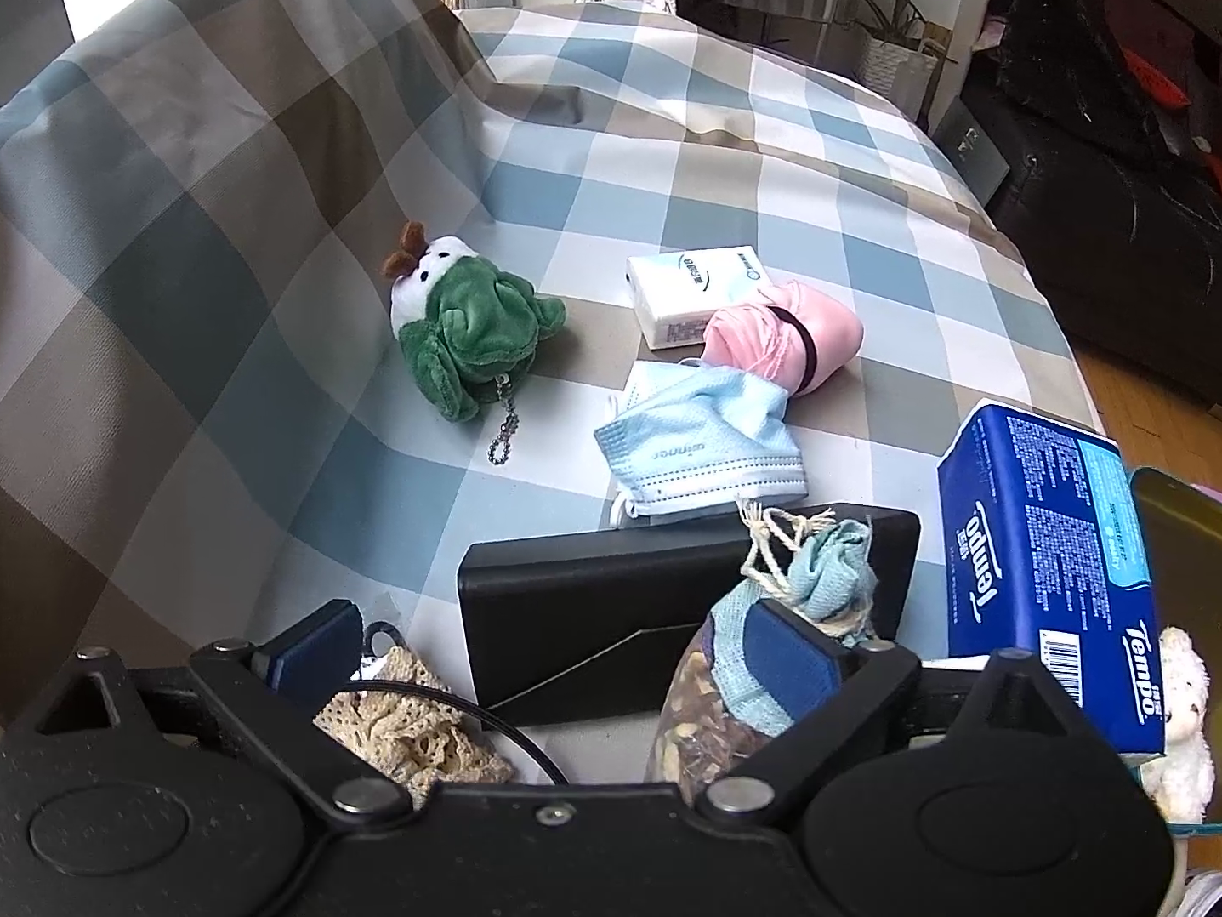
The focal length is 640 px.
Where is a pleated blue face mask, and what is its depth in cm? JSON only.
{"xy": [694, 437], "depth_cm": 23.4}
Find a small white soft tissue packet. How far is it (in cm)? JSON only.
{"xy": [675, 287], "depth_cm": 30.4}
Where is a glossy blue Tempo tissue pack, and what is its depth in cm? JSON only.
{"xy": [1048, 572], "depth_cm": 18.0}
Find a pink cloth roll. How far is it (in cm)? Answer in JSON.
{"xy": [751, 337], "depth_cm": 26.1}
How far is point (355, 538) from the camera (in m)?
0.246
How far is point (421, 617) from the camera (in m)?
0.234
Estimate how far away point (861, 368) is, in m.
0.311
